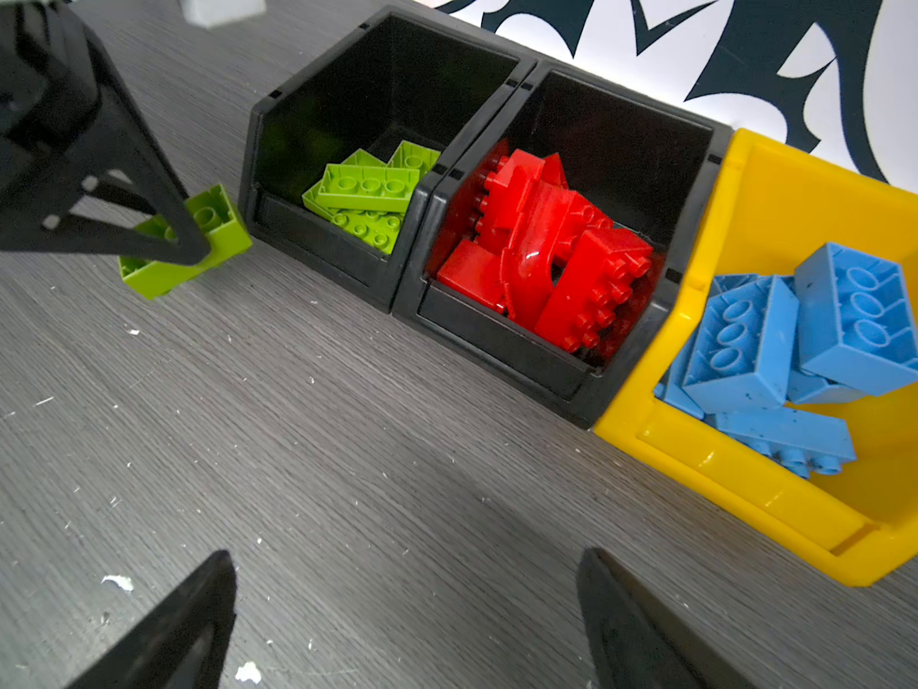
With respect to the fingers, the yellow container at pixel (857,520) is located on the right.
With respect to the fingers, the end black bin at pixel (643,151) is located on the right.
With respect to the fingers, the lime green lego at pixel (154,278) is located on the left.
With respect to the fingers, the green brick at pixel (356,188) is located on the left.
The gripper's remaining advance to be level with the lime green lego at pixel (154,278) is 13.3 cm.
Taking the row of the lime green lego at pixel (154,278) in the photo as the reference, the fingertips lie below it.
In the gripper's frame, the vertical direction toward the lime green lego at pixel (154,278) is up.
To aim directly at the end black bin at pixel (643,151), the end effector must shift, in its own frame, up.
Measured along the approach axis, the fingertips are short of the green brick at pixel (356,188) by 20.3 cm.
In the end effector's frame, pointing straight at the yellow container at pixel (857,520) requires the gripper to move down.
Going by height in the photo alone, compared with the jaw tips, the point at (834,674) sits lower.
